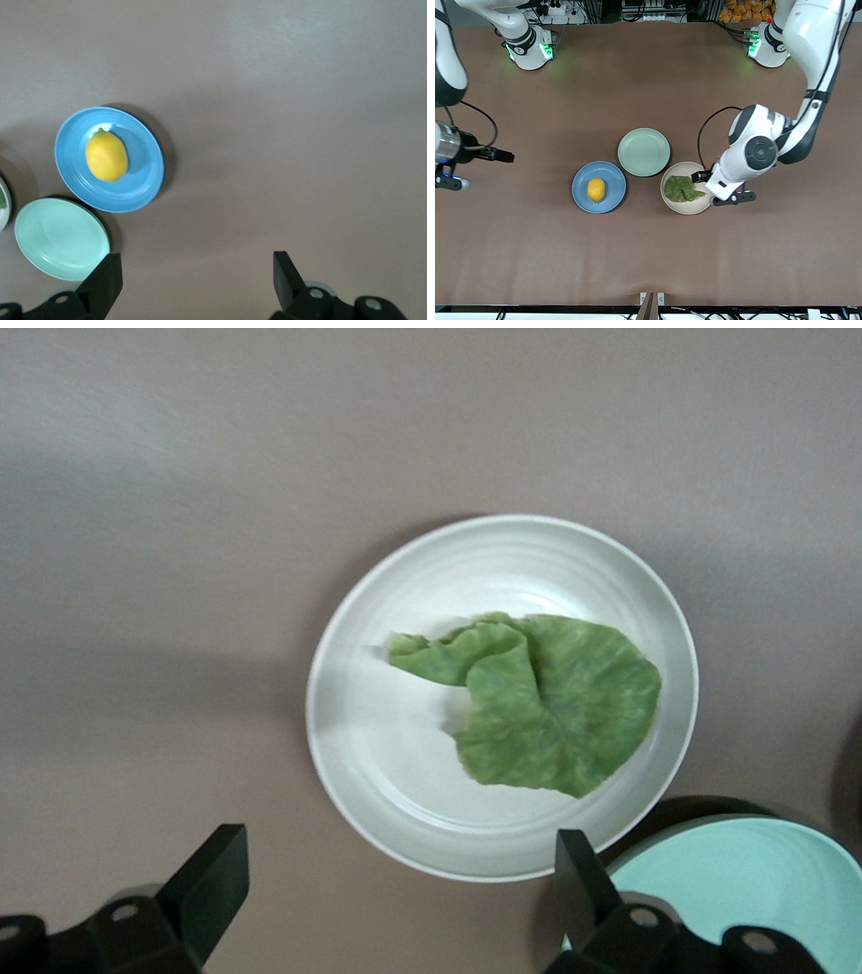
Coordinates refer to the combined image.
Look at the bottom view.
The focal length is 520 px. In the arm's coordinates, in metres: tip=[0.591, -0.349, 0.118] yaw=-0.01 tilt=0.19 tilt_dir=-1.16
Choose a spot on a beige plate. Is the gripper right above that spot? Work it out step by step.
Beige plate: pixel (392, 774)
Spot straight below the gripper: (398, 716)
Error right in the picture ≈ -0.005 m
Error up in the picture ≈ -0.032 m
Picture right, in the arm's axes = (cos(yaw), sin(yaw)) = (cos(-0.01), sin(-0.01)) = (1.000, -0.010)
Picture up, in the arm's axes = (-sin(yaw), cos(yaw)) = (0.010, 1.000)
Move = error right · picture right + error up · picture up = -0.005 · (1.000, -0.010) + (-0.032) · (0.010, 1.000) = (-0.005, -0.032) m
Target = tip + move = (0.591, -0.349) + (-0.005, -0.032) = (0.586, -0.381) m
Distance to move = √((-0.005)² + (-0.032)²) = 0.032 m
Lined up (within 0.02 m)? 0.032 ≥ 0.02, so no
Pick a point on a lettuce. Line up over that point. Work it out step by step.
Lettuce: pixel (552, 698)
Spot straight below the gripper: (398, 716)
Error right in the picture ≈ 0.081 m
Error up in the picture ≈ 0.010 m
Picture right, in the arm's axes = (cos(yaw), sin(yaw)) = (cos(-0.01), sin(-0.01)) = (1.000, -0.010)
Picture up, in the arm's axes = (-sin(yaw), cos(yaw)) = (0.010, 1.000)
Move = error right · picture right + error up · picture up = 0.081 · (1.000, -0.010) + 0.010 · (0.010, 1.000) = (0.081, 0.009) m
Target = tip + move = (0.591, -0.349) + (0.081, 0.009) = (0.672, -0.340) m
Distance to move = √(0.081² + 0.009²) = 0.081 m
Lined up already (within 0.02 m)? 0.081 ≥ 0.02, so no
